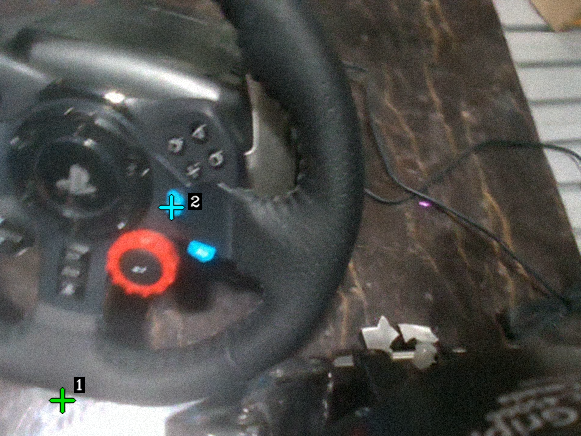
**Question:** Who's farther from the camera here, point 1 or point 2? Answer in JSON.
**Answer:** {"value": "point 1"}

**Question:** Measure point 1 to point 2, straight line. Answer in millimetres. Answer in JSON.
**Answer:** {"value_mm": 199}

